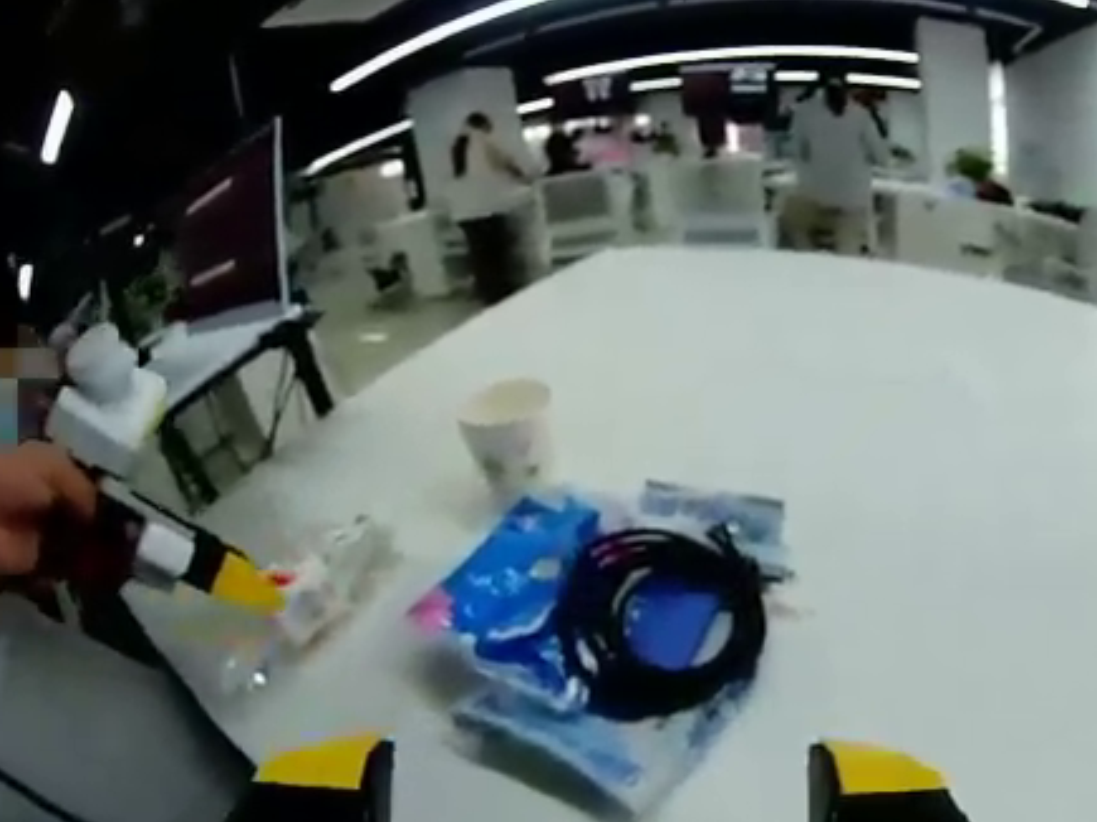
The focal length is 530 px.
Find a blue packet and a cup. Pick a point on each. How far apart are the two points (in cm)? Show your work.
Blue packet: at (513, 583), depth ≈ 30.9 cm
Cup: at (510, 432), depth ≈ 35.4 cm
Gap across the image ≈ 9.5 cm
Depth gap = 35.4 − 30.9 = 4.5 cm
Total distance = √(gap across the image² + depth gap²) = √(9.5² + 4.5²) = 10.5 cm
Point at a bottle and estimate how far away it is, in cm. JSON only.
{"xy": [324, 583], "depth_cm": 31.4}
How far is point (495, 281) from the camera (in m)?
3.234
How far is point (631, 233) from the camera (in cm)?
293.1
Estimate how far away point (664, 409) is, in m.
0.500
